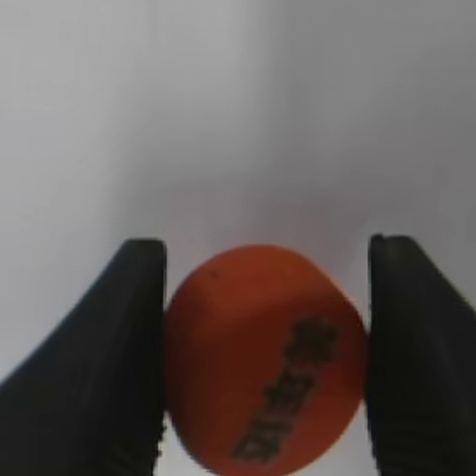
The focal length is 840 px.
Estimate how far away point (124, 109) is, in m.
0.128
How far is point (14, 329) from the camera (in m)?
0.129
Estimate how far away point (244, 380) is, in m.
0.102
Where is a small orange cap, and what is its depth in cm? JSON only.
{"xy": [262, 360], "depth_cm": 10.2}
